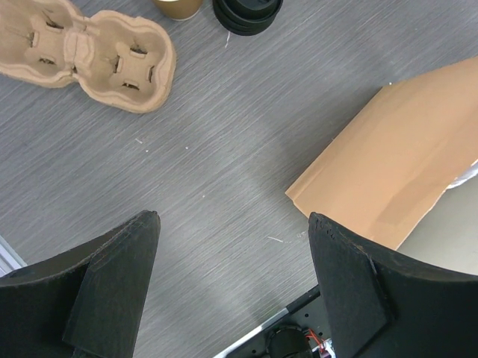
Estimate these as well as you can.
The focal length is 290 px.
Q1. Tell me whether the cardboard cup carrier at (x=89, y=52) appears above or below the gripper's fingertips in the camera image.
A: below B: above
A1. B: above

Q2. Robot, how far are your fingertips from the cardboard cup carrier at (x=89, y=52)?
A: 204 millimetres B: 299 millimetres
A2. B: 299 millimetres

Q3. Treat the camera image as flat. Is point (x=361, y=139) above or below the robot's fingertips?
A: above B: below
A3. A: above

